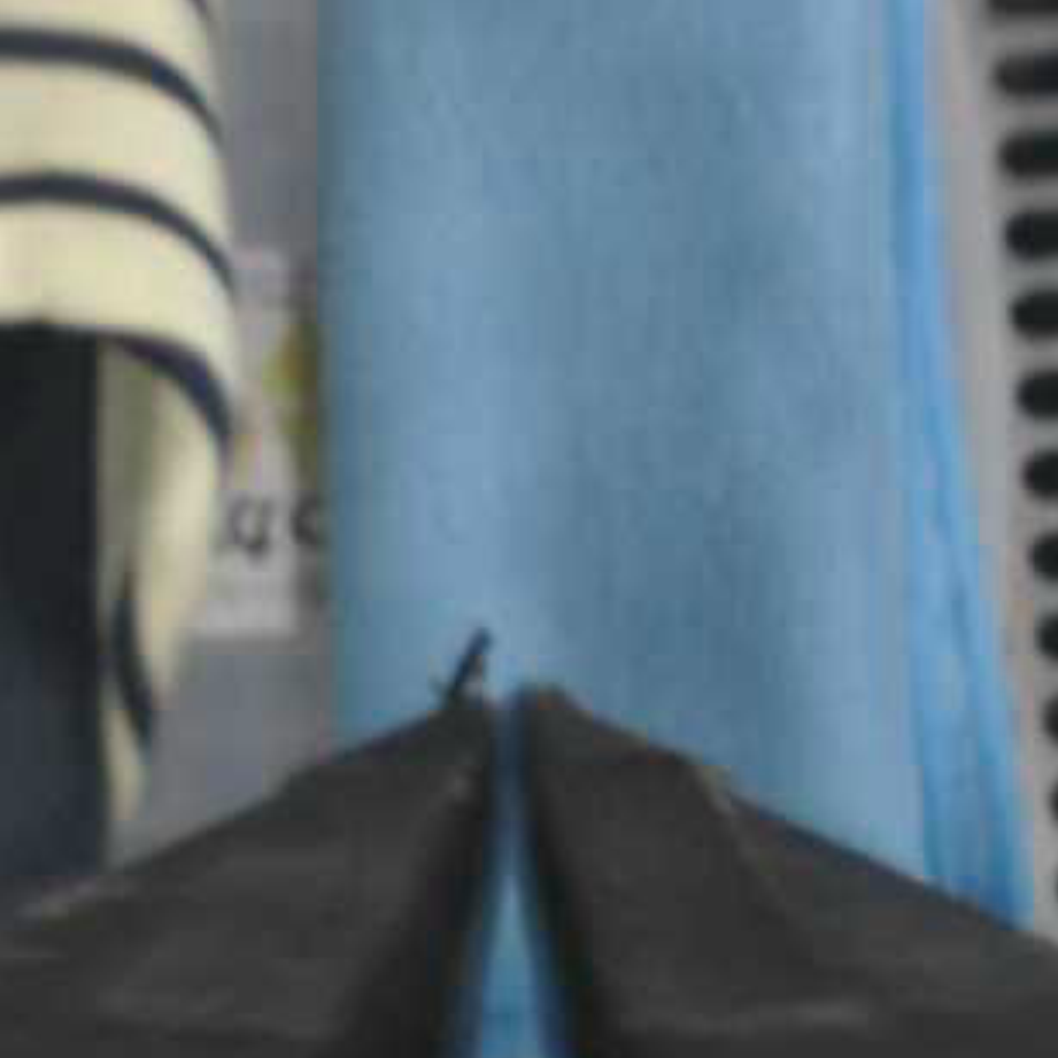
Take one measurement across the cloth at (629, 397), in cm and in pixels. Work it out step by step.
Actual size ≈ 7.5 cm
Edge pixels: (325, 431), (948, 363)
Size in the image = √((948 - 325)² + (431 - 363)²) = 627 px
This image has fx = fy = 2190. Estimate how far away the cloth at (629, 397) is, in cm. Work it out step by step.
Distance = focal length · actual size / size in the image = 2190 · 7.5 / 627 = 26.2 cm
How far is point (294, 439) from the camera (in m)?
0.283
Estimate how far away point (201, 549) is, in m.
0.260
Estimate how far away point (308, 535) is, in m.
0.283
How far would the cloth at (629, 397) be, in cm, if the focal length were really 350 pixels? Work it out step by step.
Distance = focal length · actual size / size in the image = 350 · 7.5 / 627 = 4.2 cm
